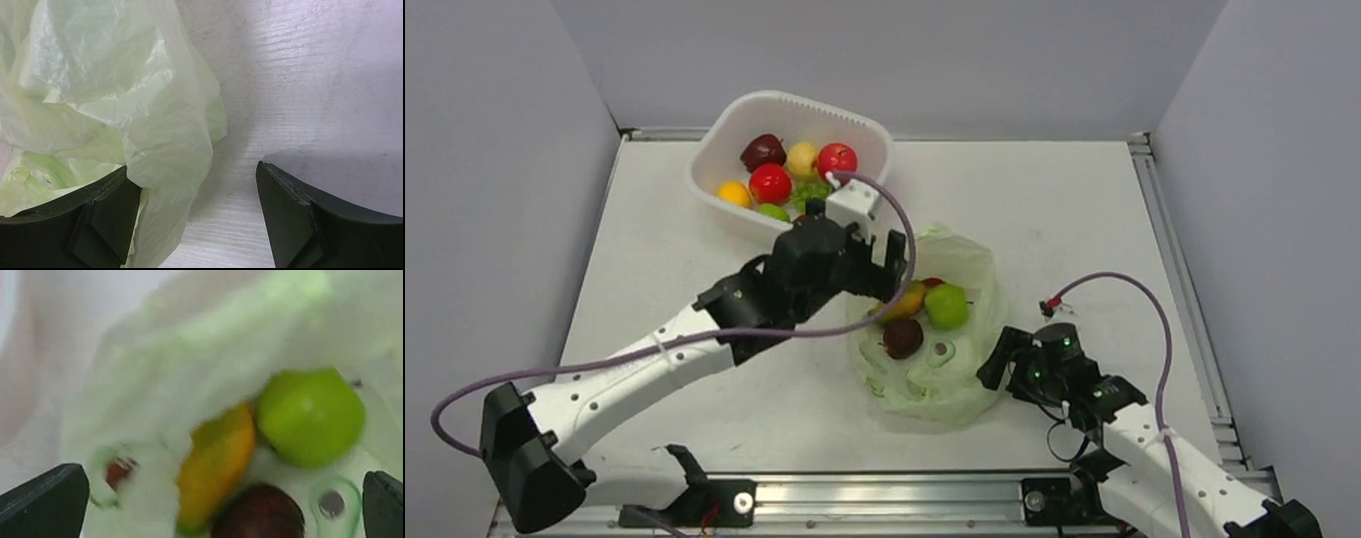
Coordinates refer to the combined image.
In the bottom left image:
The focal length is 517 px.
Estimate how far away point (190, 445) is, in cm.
32.7
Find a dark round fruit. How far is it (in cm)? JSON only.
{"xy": [257, 535], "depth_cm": 33.9}
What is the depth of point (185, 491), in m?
0.34
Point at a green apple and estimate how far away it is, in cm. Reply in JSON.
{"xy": [311, 415], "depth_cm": 35.0}
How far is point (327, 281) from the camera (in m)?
0.18
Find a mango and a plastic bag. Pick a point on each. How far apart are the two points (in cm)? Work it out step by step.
Mango: at (214, 464), depth ≈ 34.7 cm
Plastic bag: at (399, 363), depth ≈ 33.4 cm
Gap across the image ≈ 13.8 cm
Depth gap = 34.7 - 33.4 = 1.3 cm
Straight-line distance = √(gap across the image² + depth gap²) = √(13.8² + 1.3²) = 13.9 cm
